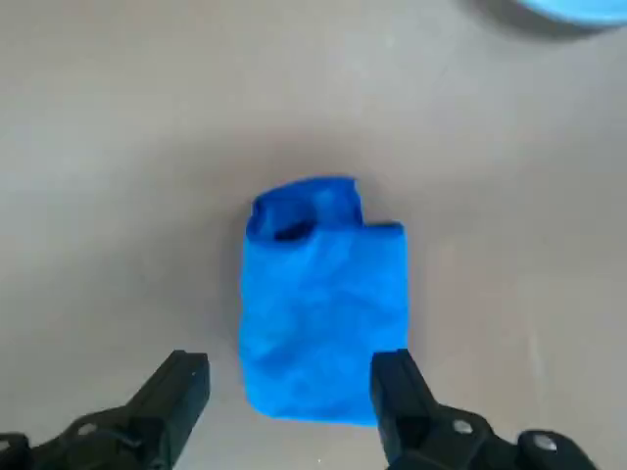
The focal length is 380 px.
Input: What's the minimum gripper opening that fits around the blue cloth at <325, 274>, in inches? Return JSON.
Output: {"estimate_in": 4.0}
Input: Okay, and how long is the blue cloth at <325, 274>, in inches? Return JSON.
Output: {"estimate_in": 6.6}
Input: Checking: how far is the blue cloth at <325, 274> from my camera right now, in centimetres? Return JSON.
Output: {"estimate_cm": 22.7}
